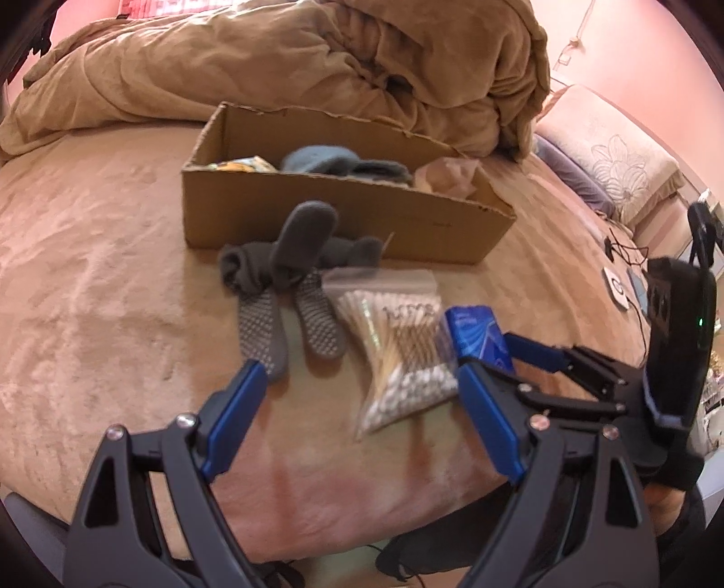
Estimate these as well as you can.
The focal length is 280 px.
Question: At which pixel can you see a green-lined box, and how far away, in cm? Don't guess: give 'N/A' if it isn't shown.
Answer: N/A

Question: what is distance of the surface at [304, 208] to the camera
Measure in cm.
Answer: ~12.1 cm.

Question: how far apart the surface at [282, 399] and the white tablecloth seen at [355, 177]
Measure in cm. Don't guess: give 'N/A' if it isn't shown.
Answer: N/A

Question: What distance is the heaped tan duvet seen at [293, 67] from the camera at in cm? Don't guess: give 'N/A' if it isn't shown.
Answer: ~27.0 cm.

